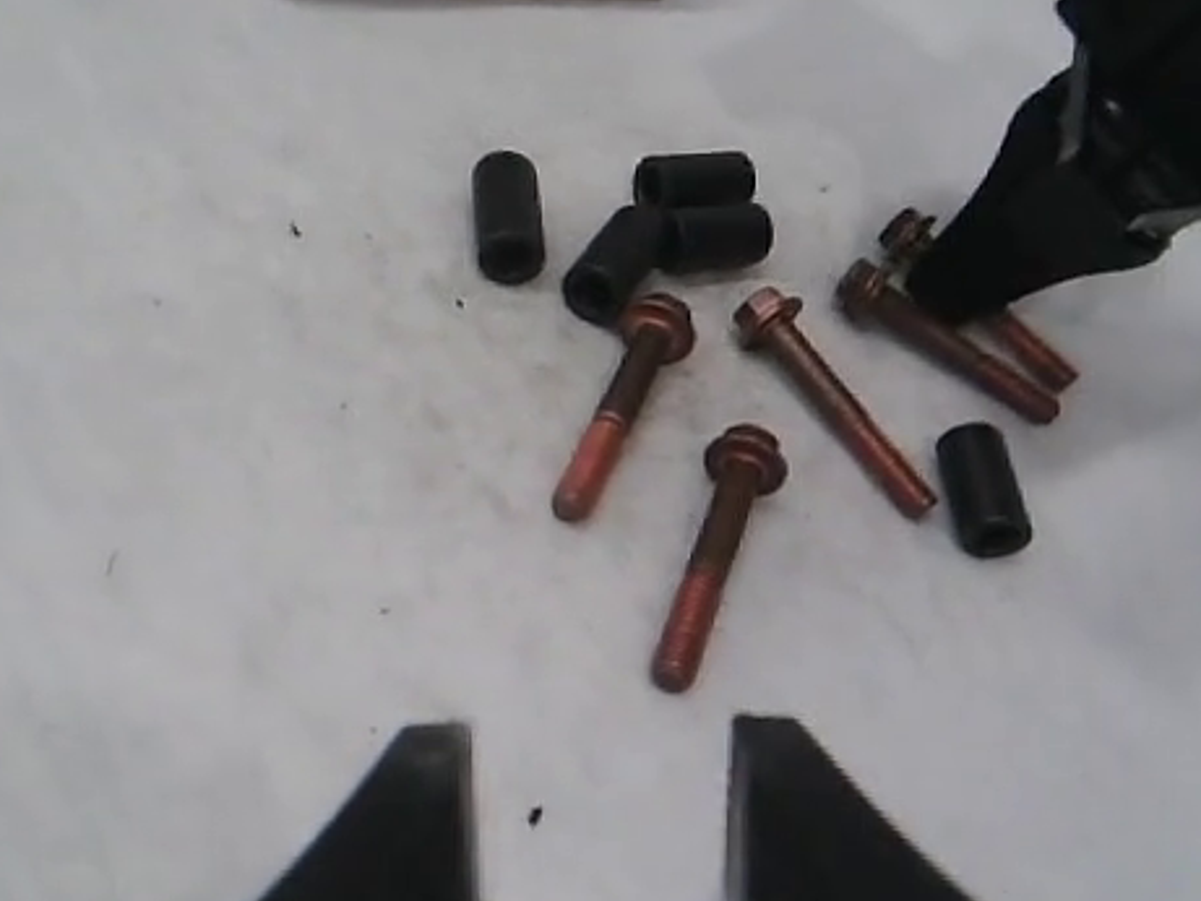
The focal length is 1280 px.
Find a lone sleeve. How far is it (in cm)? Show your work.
Pixel: (983, 488)
Opposite edges: (961, 424), (1001, 557)
Size in pixels = √((1001 − 961)² + (557 − 424)²) = 139 px
True size ≈ 3.4 cm
Distance from the camera = focal length × true size ÷ size in pixels = 1280 × 3.4 ÷ 139 = 31.3 cm
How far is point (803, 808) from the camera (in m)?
0.10
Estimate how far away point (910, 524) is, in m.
0.31
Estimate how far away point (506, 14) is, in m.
0.37
